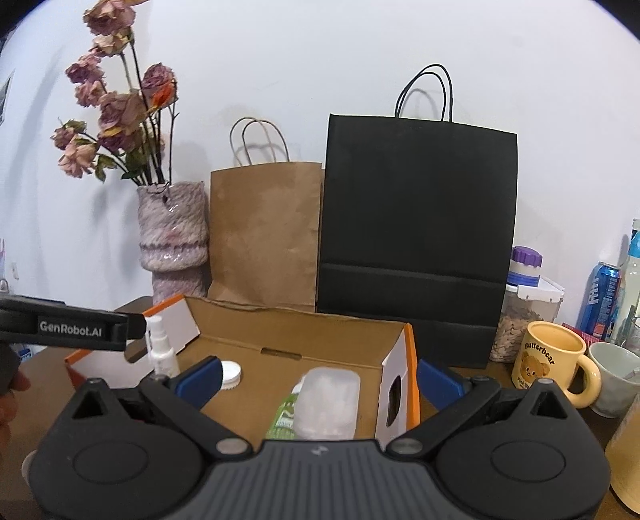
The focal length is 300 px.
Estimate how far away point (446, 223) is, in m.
0.344
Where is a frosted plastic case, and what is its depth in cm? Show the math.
Location: (328, 402)
Opposite edges: (295, 401), (358, 407)
Apparent span = sqrt((358 - 295)^2 + (407 - 401)^2) = 63 px
Real span ≈ 4.4 cm
Distance = focal length * real span / apparent span = 300 * 4.4 / 63 = 21.0 cm
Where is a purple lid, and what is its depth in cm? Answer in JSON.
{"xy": [527, 257], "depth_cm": 33.4}
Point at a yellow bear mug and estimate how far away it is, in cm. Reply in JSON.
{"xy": [550, 362], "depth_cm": 27.6}
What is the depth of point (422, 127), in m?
0.320
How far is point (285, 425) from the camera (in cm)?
23.8
